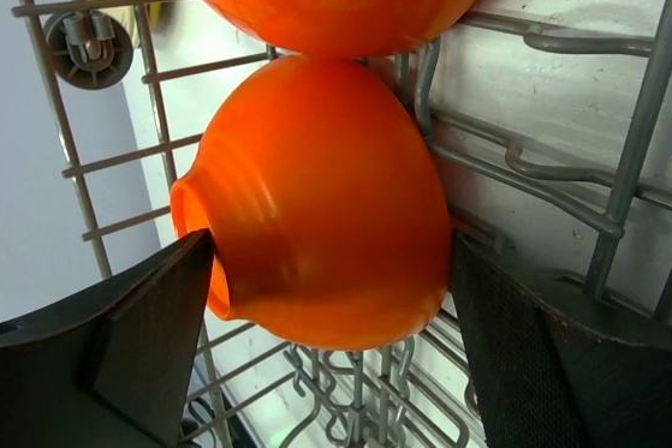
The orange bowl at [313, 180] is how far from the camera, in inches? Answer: 5 in from the camera.
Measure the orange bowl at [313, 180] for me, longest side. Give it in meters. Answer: My estimate is 0.09 m.
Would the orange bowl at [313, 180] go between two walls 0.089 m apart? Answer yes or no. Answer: Yes.
